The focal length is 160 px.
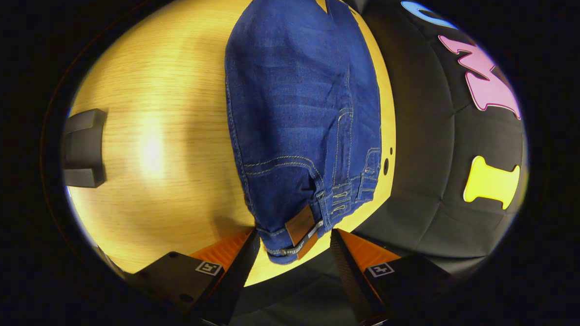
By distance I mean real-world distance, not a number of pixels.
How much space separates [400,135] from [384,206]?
1.069 feet

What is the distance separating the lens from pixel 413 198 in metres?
0.44

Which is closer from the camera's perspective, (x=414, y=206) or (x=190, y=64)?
(x=190, y=64)

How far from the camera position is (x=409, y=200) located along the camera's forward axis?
45.0 centimetres

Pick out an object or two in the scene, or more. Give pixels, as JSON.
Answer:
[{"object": "worktop", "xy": [164, 130]}, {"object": "jeans", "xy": [297, 105]}, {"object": "waist", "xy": [302, 230]}]

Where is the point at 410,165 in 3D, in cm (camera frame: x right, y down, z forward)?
(44.2, 1.2, 45.3)

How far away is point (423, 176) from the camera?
1.336ft

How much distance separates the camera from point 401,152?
48.0cm

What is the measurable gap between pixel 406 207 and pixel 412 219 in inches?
2.68

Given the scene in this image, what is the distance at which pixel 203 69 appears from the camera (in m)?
0.08

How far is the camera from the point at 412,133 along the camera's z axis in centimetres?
43.4

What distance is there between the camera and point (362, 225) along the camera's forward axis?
585mm

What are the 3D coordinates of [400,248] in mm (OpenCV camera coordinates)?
(457, 403, 432)

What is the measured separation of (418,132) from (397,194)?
284 mm

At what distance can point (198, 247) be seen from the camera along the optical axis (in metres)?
0.10

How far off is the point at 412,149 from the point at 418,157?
1.54 inches
